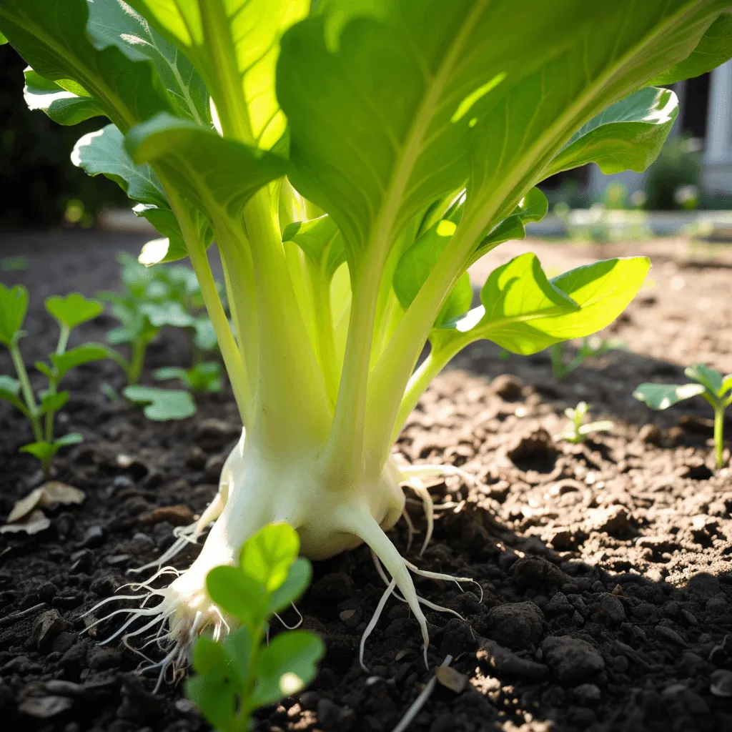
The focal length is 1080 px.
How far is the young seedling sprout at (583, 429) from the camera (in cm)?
67.9
